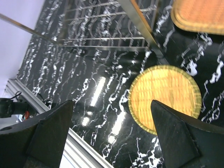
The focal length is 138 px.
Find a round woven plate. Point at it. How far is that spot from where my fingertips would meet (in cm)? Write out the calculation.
Where the fingertips would meet: at (111, 103), depth ≈ 14.9 cm
Round woven plate: at (164, 97), depth ≈ 35.5 cm
Forward = object depth − fingertip depth = 35.5 − 14.9 = 20.6 cm
Right of the fingertips ≈ 13.5 cm
Down from the fingertips ≈ 1.3 cm
Distance = √(forward² + right² + down²) = √(20.6² + 13.5² + 1.3²) = 24.7 cm
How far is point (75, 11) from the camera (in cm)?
61.1
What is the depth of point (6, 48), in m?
0.794
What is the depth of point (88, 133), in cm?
48.1
